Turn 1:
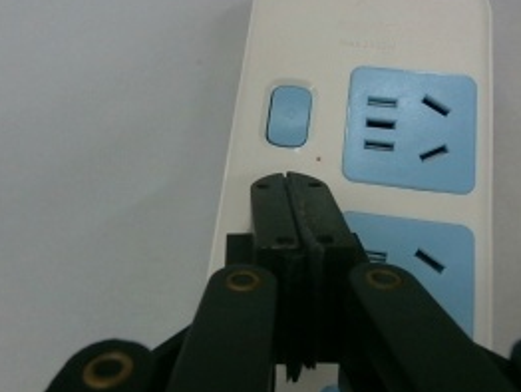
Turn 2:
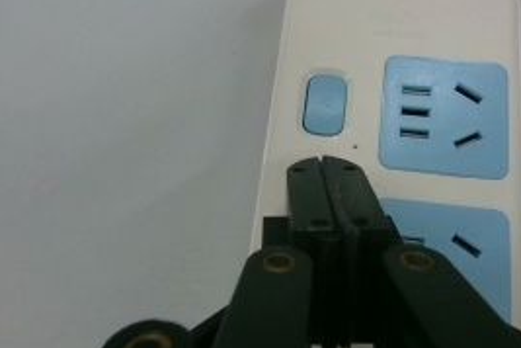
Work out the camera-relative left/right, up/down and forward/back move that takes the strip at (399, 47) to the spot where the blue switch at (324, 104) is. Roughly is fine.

Left: 22 millimeters; down: 17 millimeters; back: 3 millimeters.

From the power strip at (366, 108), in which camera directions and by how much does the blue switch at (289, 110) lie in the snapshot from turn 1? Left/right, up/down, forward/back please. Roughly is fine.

Left: 21 millimeters; down: 0 millimeters; forward: 2 millimeters.

